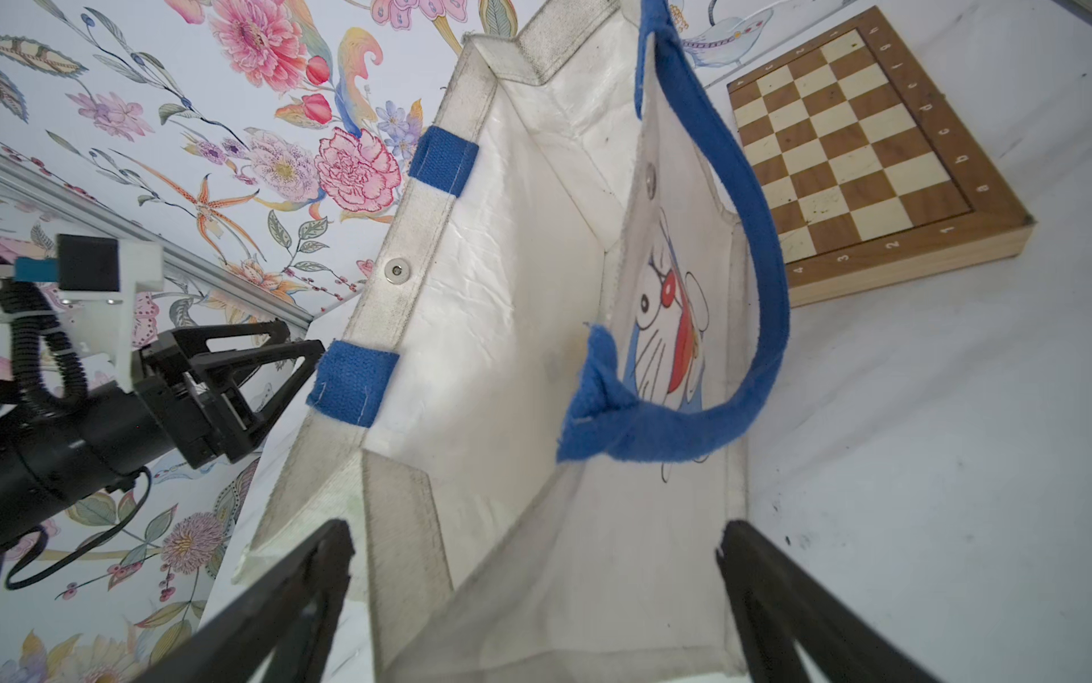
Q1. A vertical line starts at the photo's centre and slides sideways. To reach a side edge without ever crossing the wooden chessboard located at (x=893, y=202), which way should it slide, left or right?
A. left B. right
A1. A

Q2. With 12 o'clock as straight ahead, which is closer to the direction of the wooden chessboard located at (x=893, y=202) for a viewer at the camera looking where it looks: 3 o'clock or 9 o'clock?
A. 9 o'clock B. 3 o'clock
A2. B

